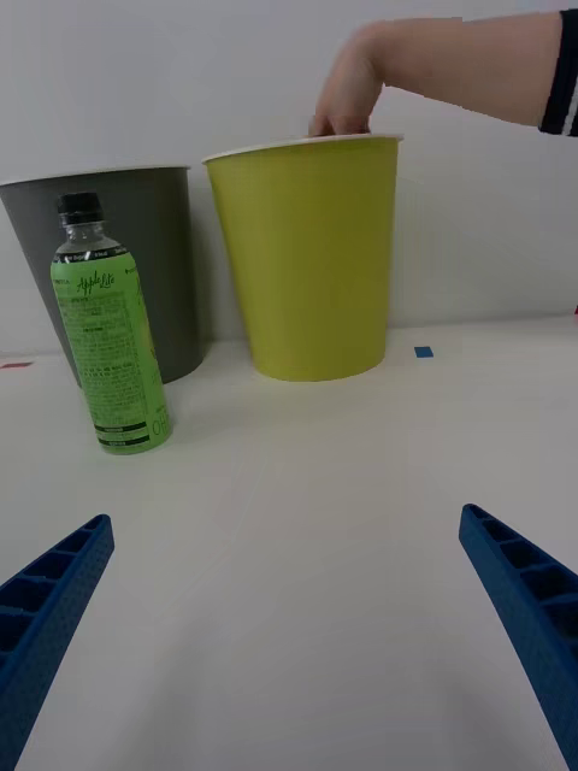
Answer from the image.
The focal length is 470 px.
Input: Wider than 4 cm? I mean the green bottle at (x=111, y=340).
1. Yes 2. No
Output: 1. Yes
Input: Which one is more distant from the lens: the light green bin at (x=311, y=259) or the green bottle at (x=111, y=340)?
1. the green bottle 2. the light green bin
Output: 2. the light green bin
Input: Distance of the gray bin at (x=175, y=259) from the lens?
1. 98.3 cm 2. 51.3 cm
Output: 2. 51.3 cm
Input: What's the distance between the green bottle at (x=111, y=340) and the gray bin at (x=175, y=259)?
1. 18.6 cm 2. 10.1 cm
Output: 1. 18.6 cm
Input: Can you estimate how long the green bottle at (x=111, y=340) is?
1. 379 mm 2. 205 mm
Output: 2. 205 mm
